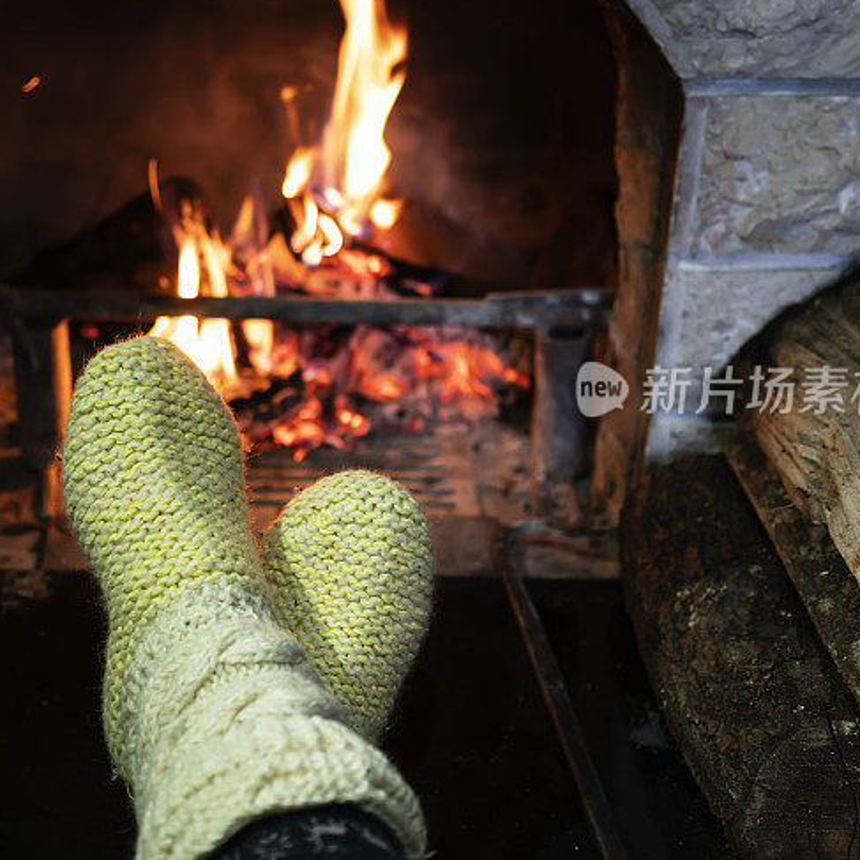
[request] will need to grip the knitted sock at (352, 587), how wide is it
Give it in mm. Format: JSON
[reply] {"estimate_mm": 93}
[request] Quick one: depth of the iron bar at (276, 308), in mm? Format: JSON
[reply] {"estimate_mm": 1270}
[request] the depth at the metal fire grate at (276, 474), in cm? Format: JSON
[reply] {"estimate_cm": 138.4}
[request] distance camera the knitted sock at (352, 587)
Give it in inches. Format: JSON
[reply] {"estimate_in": 37.5}
